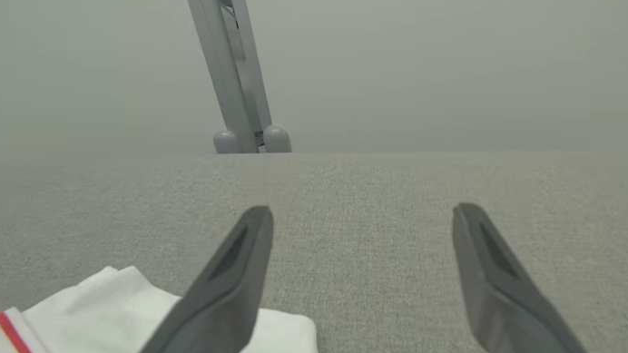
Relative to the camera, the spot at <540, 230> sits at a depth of 27 cm.
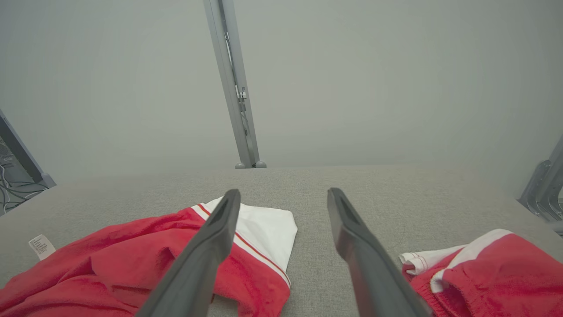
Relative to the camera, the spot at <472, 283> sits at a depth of 18 cm.
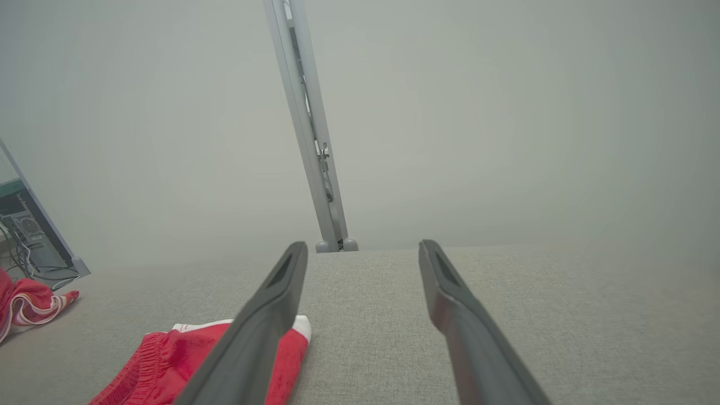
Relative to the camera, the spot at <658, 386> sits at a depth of 19 cm.
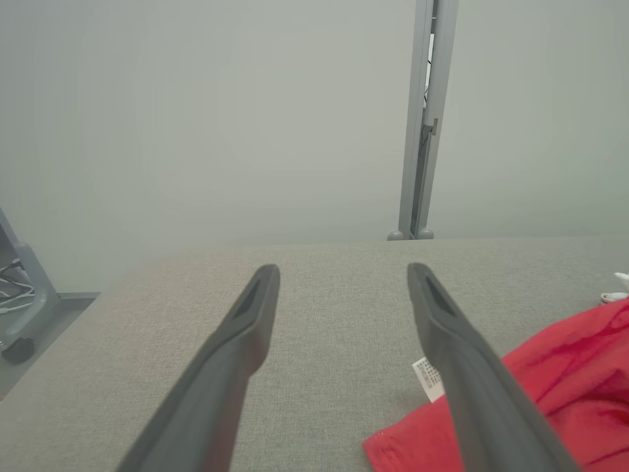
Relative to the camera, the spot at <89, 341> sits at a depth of 36 cm.
